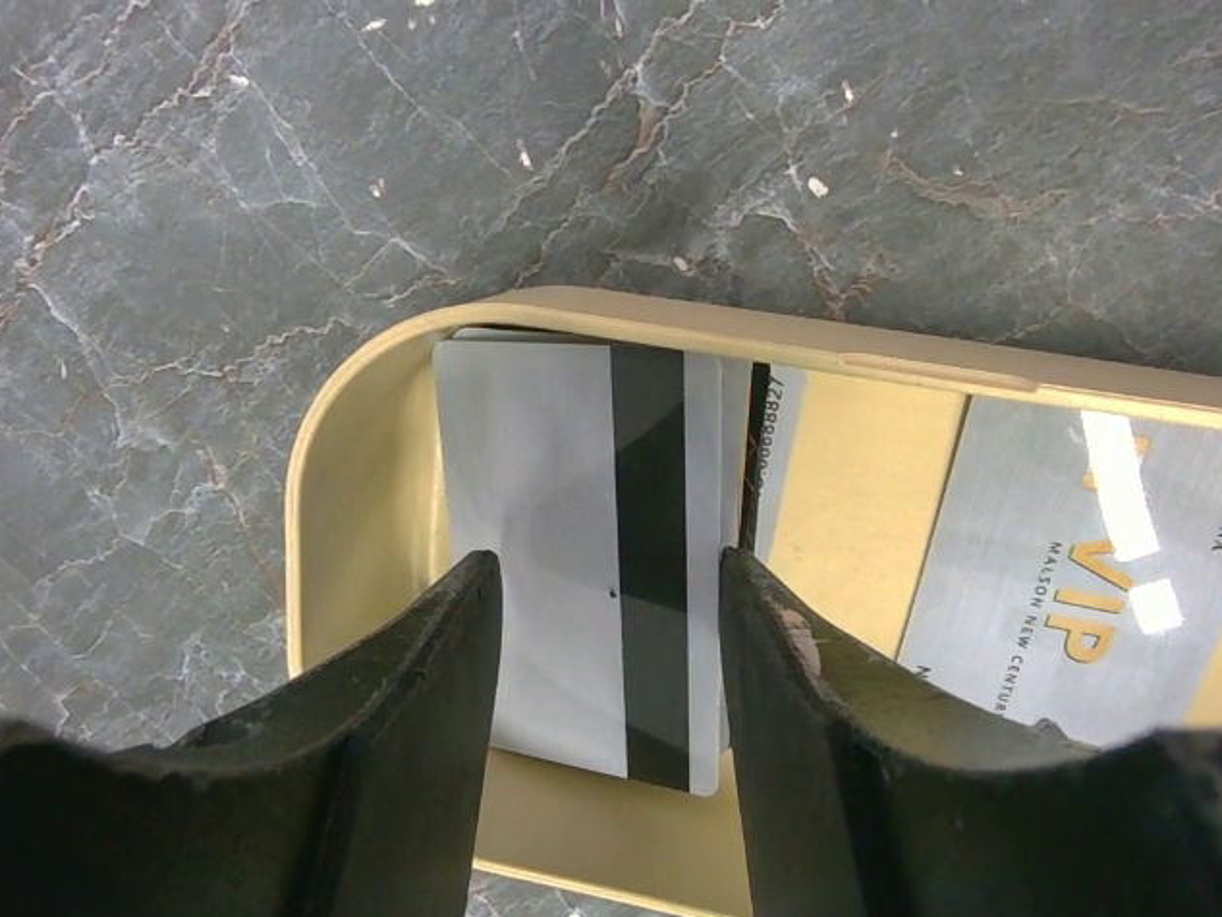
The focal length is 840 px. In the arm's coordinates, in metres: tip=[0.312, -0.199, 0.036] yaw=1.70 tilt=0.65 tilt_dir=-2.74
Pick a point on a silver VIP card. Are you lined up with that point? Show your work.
Silver VIP card: pixel (1107, 510)
Going straight down, the gripper lands at: (614, 557)
Error right in the image ≈ 0.087 m
Error up in the image ≈ 0.010 m
Image right, in the arm's axes = (cos(yaw), sin(yaw)) = (cos(1.70), sin(1.70)) = (-0.129, 0.992)
Image up, in the arm's axes = (-sin(yaw), cos(yaw)) = (-0.992, -0.129)
Move = error right × image right + error up × image up = 0.087 × (-0.129, 0.992) + 0.010 × (-0.992, -0.129) = (-0.021, 0.085) m
Target = tip + move = (0.312, -0.199) + (-0.021, 0.085) = (0.291, -0.114) m
Length of the move = √((-0.021)² + 0.085²) = 0.088 m
Lined up (within 0.02 m)? 0.088 ≥ 0.02, so no
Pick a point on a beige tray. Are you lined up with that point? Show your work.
Beige tray: pixel (583, 831)
Going straight down, the gripper lands at: (614, 557)
Error right in the image ≈ -0.004 m
Error up in the image ≈ -0.052 m
Image right, in the arm's axes = (cos(yaw), sin(yaw)) = (cos(1.70), sin(1.70)) = (-0.129, 0.992)
Image up, in the arm's axes = (-sin(yaw), cos(yaw)) = (-0.992, -0.129)
Move = error right × image right + error up × image up = -0.004 × (-0.129, 0.992) + (-0.052) × (-0.992, -0.129) = (0.052, 0.003) m
Target = tip + move = (0.312, -0.199) + (0.052, 0.003) = (0.364, -0.196) m
Length of the move = √(0.052² + 0.003²) = 0.052 m
Lined up (within 0.02 m)? 0.052 ≥ 0.02, so no
